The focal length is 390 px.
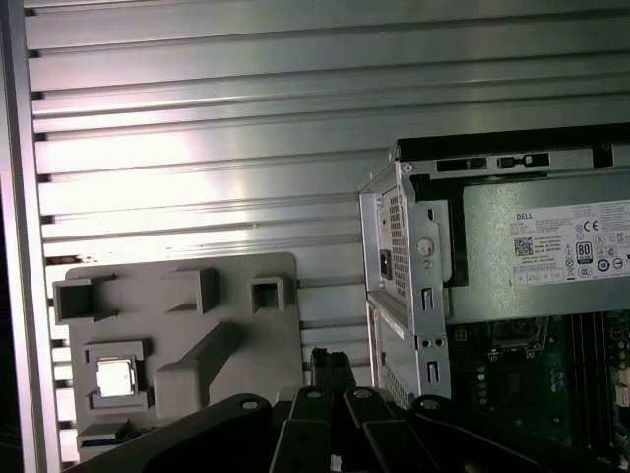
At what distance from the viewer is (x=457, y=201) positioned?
204 millimetres

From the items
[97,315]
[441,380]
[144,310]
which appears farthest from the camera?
[144,310]

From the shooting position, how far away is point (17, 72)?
0.371m

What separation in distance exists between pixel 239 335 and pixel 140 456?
0.962 ft

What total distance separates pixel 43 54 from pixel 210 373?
0.349 metres

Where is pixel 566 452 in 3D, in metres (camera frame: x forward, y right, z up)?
(0.082, 0.054, -0.044)

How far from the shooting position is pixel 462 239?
204 mm

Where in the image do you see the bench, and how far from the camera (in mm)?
(196,117), 371 mm

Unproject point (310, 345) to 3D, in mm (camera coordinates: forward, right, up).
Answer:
(373, -2, -97)

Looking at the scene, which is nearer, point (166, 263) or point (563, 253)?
point (563, 253)

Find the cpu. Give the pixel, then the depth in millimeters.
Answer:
[115,377], 355 millimeters

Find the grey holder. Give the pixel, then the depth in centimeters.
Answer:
(227, 297), 36.8 centimeters

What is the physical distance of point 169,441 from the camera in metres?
0.087

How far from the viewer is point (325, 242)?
0.373 m

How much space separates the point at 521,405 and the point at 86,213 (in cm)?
45.1

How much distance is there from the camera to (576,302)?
21.7 centimetres

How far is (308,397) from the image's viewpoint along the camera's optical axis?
0.374 ft

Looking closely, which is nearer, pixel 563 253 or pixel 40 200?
pixel 563 253

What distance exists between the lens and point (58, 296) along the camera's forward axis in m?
0.329

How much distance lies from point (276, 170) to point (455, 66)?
19.7 centimetres
